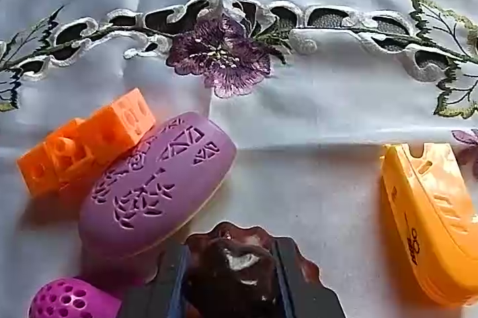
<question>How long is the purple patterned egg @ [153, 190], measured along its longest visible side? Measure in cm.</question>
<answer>~7.4 cm</answer>
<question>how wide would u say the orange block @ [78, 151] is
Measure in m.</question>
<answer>~0.026 m</answer>
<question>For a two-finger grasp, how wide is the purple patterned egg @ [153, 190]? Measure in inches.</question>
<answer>~1.4 in</answer>
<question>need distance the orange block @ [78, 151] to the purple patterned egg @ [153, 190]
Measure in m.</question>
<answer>~0.039 m</answer>
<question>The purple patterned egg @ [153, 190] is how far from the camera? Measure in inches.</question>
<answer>~6.1 in</answer>
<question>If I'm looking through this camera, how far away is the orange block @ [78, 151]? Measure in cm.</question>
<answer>~16.7 cm</answer>
